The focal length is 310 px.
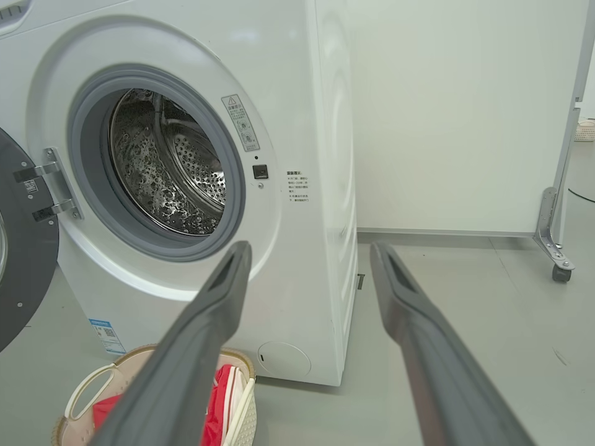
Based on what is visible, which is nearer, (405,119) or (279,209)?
(279,209)

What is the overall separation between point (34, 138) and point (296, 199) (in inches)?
19.44

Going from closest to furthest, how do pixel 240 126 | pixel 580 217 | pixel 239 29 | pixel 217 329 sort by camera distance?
pixel 217 329 → pixel 239 29 → pixel 240 126 → pixel 580 217

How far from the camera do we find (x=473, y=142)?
947mm

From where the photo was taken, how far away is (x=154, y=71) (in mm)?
455

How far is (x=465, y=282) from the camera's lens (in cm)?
93.1

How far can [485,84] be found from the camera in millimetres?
882

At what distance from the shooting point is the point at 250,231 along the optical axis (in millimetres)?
520

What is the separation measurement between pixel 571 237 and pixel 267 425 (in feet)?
4.072

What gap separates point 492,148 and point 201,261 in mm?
909

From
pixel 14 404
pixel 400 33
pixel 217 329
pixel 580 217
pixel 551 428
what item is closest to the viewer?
pixel 217 329

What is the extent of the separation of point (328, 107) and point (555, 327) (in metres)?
0.777

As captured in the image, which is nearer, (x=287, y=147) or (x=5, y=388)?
(x=287, y=147)

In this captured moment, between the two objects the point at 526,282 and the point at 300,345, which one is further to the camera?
the point at 526,282

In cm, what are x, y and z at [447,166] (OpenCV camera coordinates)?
(47.5, -18.1, 99.3)

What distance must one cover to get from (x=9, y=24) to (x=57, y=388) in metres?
0.766

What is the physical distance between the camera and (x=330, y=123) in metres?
0.502

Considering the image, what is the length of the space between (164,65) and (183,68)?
1.22 inches

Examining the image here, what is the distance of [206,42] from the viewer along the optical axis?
0.408 meters

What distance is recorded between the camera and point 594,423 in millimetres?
508

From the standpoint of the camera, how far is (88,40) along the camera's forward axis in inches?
17.90

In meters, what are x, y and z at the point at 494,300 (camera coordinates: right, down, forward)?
(0.554, 0.217, 0.845)

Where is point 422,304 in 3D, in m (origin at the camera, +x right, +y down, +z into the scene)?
(0.035, 0.023, 0.084)
